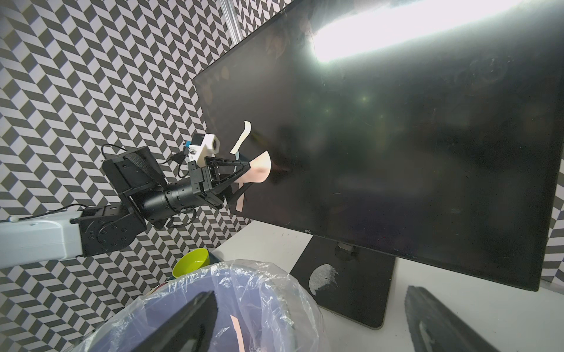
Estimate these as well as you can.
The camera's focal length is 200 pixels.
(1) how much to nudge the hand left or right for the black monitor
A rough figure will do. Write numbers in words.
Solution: Right: twelve centimetres
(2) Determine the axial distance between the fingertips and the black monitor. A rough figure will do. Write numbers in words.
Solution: Eighteen centimetres
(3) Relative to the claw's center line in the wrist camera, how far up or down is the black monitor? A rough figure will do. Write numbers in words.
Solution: Up: six centimetres
